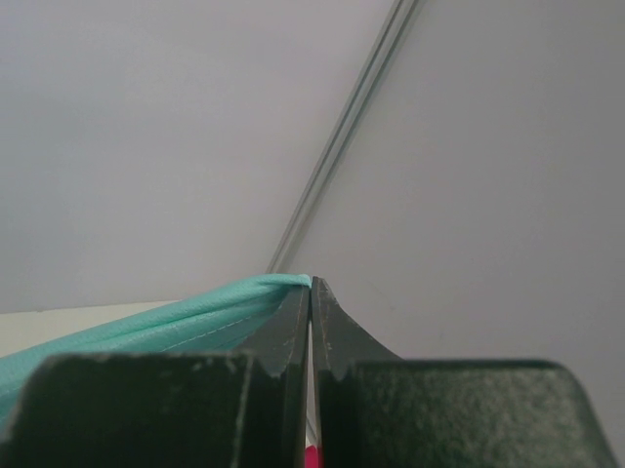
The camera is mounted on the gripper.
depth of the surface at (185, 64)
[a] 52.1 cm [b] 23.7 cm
a

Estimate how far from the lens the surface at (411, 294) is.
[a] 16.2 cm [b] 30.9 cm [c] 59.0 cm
c

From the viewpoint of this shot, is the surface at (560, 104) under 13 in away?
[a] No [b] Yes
a

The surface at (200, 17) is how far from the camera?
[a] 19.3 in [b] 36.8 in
a

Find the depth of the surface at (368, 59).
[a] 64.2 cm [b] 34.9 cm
a

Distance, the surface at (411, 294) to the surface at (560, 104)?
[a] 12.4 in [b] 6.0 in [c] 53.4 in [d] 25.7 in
a

